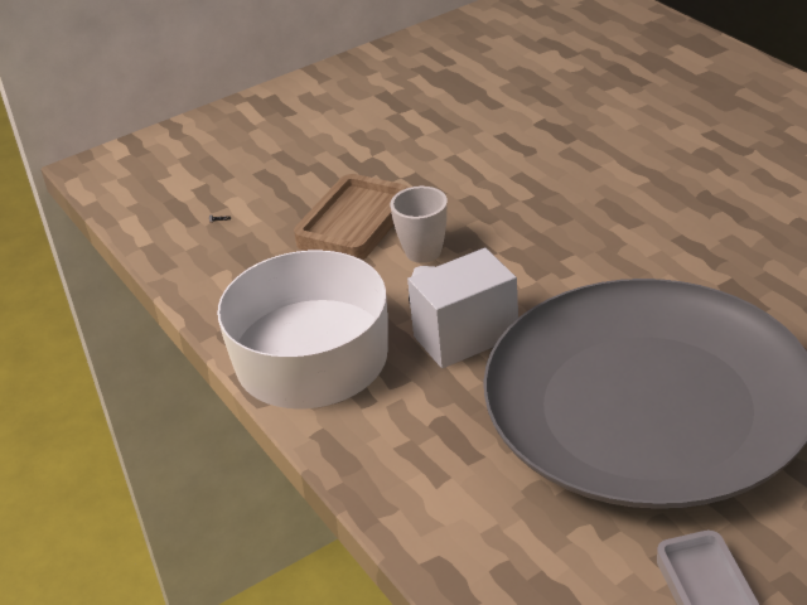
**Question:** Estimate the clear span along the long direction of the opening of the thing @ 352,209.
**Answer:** ~8.6 cm.

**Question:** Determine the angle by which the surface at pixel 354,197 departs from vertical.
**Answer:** ~90°.

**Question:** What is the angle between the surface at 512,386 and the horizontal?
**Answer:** ~22°.

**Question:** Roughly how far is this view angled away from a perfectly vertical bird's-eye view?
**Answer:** ~51°.

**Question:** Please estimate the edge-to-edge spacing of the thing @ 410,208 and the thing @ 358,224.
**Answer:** ~2.3 cm.

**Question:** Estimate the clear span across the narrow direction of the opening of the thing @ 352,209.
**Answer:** ~5.3 cm.

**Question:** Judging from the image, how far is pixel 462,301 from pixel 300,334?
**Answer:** ~14.2 cm.

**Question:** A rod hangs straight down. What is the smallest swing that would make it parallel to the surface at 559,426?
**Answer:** ~90°.

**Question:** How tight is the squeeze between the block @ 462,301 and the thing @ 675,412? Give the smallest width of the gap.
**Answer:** ~0.5 cm.

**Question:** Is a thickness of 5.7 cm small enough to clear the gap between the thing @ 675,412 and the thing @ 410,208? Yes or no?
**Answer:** Yes.

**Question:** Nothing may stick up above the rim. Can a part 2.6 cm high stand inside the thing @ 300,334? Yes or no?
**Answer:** Yes.

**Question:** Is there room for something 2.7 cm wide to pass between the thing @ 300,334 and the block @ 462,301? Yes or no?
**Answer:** No.

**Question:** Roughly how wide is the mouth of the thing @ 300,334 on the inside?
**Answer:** ~12.5 cm.

